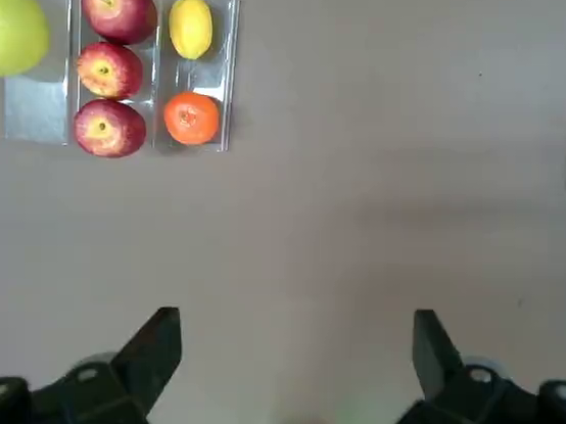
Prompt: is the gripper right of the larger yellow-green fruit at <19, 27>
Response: Yes.

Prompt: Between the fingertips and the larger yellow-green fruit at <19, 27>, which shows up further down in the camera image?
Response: The fingertips.

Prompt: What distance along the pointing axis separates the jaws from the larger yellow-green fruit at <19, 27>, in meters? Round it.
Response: 0.27

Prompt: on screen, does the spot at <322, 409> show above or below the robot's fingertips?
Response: Below.

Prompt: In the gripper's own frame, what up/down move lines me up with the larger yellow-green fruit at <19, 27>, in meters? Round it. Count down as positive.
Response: -0.18

